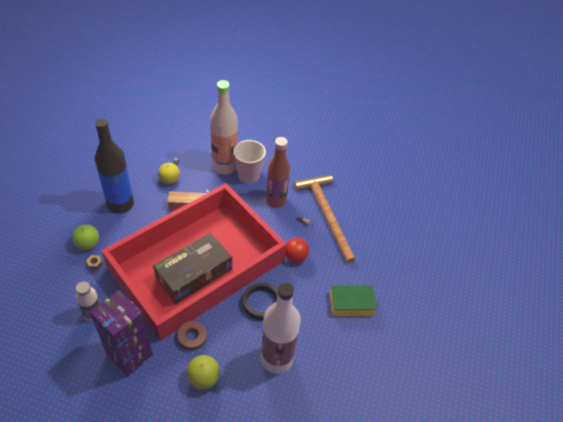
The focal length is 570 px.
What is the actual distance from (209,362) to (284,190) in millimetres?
535

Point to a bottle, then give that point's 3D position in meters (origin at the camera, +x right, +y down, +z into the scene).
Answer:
[86,299], at (-0.444, 0.201, 1.277)

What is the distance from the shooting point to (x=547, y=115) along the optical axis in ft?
6.387

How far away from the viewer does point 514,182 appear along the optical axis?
1.732 meters

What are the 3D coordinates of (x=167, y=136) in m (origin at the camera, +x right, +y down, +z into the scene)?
(-0.357, -0.236, 1.770)

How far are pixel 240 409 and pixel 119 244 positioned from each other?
49.9cm

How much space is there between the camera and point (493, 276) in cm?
150.6

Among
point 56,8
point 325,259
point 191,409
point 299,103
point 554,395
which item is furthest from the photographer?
point 56,8

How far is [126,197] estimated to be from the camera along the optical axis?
1527mm

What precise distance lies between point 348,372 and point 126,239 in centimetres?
62.9

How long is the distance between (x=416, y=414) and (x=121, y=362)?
0.656m

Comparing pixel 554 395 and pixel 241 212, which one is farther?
pixel 241 212

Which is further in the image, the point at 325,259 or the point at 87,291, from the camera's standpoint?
the point at 325,259

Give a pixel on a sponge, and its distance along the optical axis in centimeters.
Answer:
(353, 301), 139.1 centimeters

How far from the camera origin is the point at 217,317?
1.374m

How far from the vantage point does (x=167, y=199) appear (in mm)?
1603

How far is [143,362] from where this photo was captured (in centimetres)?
128.5

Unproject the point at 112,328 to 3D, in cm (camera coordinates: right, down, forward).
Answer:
(-33.7, 23.5, 112.0)

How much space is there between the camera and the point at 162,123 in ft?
5.923
